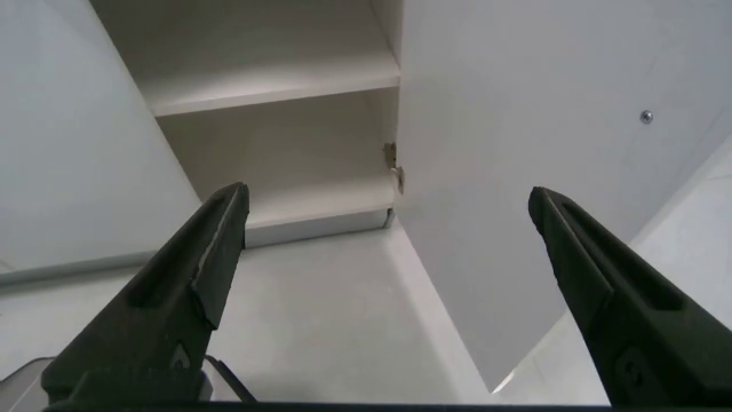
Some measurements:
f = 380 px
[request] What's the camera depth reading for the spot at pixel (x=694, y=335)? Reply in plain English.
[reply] The distance between the camera and the spot at pixel (x=694, y=335) comes out to 0.069 m.
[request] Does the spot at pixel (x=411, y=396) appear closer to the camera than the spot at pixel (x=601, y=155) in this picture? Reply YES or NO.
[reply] NO
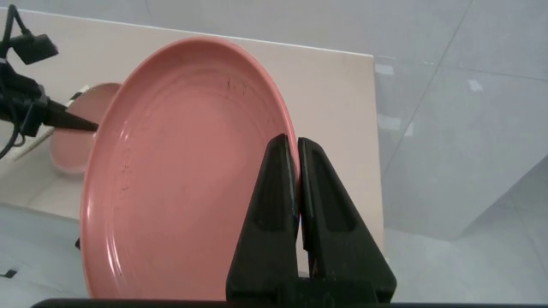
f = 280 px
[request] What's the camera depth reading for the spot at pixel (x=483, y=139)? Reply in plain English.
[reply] The distance between the camera and the spot at pixel (x=483, y=139) comes out to 0.801 m.
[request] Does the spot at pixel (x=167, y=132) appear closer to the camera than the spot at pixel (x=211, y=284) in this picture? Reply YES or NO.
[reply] NO
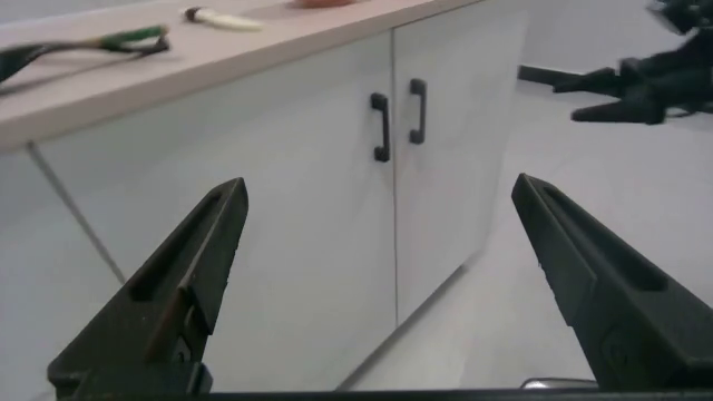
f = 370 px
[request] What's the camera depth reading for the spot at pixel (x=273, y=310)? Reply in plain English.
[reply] The distance between the camera and the spot at pixel (x=273, y=310) comes out to 0.533 m.
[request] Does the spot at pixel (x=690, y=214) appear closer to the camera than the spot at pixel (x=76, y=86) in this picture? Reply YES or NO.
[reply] NO
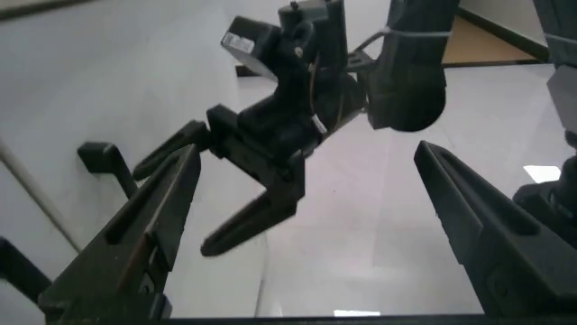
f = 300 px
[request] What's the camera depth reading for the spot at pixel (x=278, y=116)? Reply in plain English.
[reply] The distance between the camera and the spot at pixel (x=278, y=116) comes out to 0.220 m.
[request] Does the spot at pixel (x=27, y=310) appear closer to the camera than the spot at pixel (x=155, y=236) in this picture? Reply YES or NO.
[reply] NO
